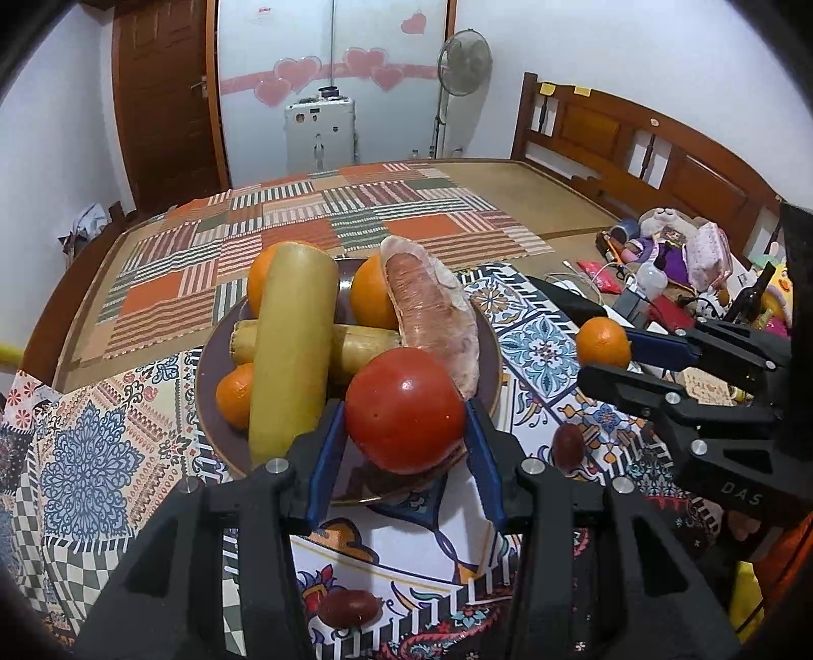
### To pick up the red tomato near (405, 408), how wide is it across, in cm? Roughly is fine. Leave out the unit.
4

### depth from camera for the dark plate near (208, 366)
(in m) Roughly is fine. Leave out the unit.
0.17

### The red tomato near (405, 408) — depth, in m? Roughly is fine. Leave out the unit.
0.10

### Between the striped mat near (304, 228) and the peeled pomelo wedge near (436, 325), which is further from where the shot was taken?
striped mat

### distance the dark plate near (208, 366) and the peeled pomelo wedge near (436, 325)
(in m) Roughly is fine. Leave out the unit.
0.15

